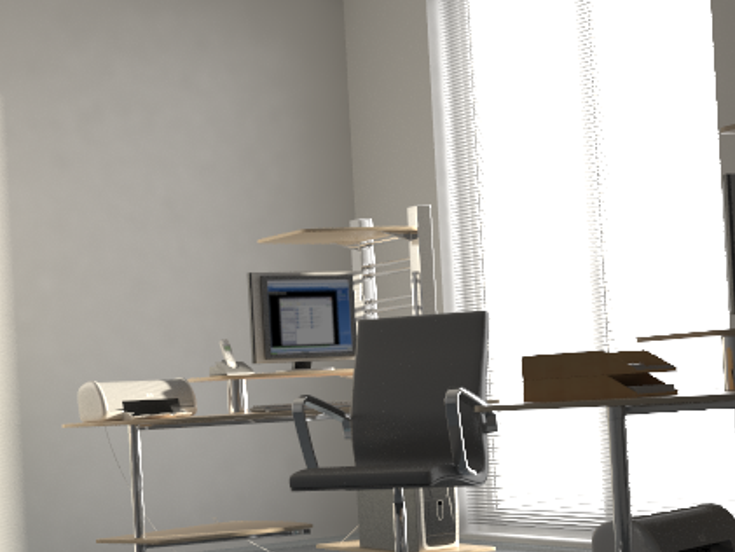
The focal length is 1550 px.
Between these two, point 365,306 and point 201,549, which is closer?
point 365,306

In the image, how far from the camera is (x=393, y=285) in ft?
27.1

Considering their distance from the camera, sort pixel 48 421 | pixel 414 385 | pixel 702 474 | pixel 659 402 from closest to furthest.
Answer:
1. pixel 659 402
2. pixel 414 385
3. pixel 702 474
4. pixel 48 421

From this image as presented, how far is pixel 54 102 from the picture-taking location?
774 cm

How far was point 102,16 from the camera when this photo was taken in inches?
312

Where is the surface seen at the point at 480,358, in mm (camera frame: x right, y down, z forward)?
(388, 284, 5271)

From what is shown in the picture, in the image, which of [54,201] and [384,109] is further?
[384,109]

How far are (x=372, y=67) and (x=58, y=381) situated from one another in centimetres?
239

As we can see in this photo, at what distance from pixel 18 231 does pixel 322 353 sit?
75.0 inches

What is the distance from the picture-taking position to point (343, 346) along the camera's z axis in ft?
21.5

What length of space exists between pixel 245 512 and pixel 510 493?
1463mm

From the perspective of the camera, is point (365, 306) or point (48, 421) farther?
point (48, 421)

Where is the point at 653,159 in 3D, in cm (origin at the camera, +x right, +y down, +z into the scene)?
(124, -50, 668)

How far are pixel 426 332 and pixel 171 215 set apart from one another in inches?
115

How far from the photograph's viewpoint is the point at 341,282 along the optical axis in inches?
259

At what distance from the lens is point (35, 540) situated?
7.46 meters

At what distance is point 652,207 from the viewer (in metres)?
6.82

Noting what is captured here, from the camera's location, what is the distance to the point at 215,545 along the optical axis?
7.95m

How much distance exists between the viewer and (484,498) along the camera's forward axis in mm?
7702

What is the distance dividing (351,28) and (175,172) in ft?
4.42

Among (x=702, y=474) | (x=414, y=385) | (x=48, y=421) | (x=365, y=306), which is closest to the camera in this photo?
(x=414, y=385)

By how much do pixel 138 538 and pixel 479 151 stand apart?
9.38 feet

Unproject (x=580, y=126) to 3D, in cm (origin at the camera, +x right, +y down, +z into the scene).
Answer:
(97, -68, 705)
